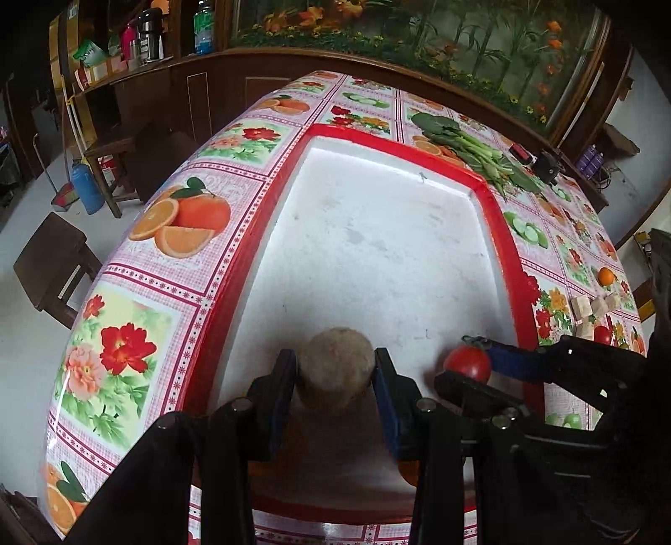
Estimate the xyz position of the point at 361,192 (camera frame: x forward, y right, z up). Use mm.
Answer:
(219, 26, 87)

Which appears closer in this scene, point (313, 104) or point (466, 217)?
point (466, 217)

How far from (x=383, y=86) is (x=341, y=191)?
42.9cm

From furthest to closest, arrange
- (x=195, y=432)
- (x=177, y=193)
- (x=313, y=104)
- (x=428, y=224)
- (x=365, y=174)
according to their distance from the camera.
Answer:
1. (x=313, y=104)
2. (x=365, y=174)
3. (x=428, y=224)
4. (x=177, y=193)
5. (x=195, y=432)

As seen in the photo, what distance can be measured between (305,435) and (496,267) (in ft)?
0.67

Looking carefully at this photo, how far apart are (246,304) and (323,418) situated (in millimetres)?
79

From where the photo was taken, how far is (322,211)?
0.20 m

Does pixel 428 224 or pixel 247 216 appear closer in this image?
pixel 247 216

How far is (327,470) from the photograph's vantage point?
109 millimetres

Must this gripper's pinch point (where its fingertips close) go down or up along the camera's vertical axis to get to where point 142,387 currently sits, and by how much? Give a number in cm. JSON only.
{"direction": "down", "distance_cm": 2.1}

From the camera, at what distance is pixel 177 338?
5.04 inches

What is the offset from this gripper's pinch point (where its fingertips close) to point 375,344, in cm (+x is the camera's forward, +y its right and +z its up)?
(1.8, 2.6, 0.2)

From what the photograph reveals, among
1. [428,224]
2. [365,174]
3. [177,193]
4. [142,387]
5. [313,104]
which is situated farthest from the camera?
[313,104]

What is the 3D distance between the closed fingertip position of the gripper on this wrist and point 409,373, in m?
0.05

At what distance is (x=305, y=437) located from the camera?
11.6 cm

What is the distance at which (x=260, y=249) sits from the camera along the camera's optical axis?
161 mm

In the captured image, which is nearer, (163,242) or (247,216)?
(163,242)

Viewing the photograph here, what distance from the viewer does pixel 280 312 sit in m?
0.15

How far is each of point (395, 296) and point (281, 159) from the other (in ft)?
0.56

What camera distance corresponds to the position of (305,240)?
180 mm

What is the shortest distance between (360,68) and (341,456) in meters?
1.26

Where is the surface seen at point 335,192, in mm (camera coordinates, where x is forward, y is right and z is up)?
(212, 3, 83)

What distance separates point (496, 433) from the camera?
5.8 cm

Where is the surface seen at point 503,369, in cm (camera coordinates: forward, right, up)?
(12.3, 10.1, -4.8)

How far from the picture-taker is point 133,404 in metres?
0.10

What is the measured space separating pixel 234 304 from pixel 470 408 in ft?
0.44

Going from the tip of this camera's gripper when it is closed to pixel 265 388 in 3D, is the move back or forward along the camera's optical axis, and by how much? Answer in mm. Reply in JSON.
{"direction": "back", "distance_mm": 44}
